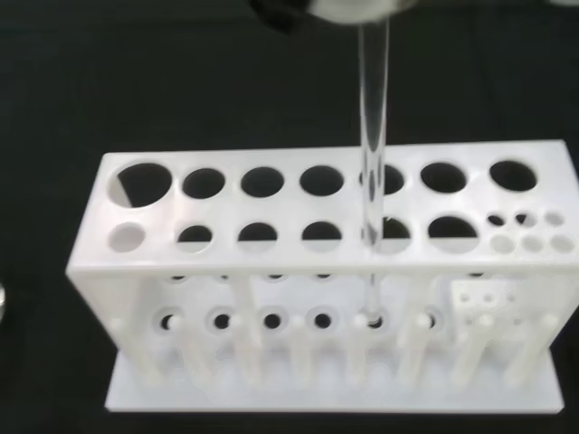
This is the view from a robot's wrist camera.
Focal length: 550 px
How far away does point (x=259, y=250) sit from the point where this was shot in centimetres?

Its depth is about 24.4cm.

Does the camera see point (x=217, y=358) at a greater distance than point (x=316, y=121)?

No

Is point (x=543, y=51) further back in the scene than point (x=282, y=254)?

Yes

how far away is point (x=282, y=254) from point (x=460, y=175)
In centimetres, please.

About 9.8cm.

